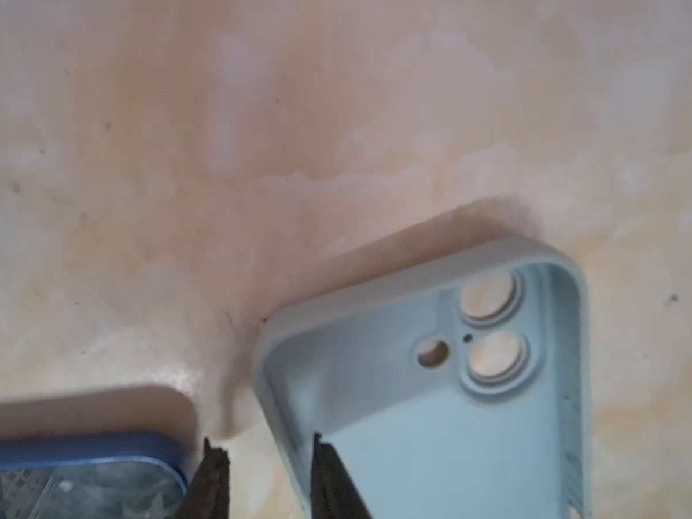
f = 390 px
### Need depth of the spot at <177, 134> from the camera. (in centimeters) No need to be exact.
7

### Need depth of the spot at <212, 132> from the camera. (in centimeters) No need to be exact.
7

### Need depth of the spot at <440, 364> from the camera. (in centimeters) No need to be exact.
11

